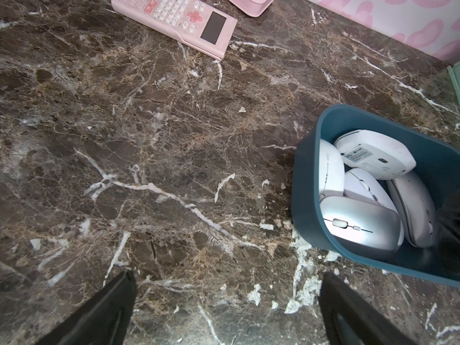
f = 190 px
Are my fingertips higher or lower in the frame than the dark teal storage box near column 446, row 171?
lower

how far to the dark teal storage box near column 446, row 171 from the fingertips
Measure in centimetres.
35.3 cm

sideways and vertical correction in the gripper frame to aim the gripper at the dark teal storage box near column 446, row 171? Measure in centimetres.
30.5 cm right, then 3.2 cm down

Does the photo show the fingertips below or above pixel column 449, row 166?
below

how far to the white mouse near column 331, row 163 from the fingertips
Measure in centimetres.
20.3 cm

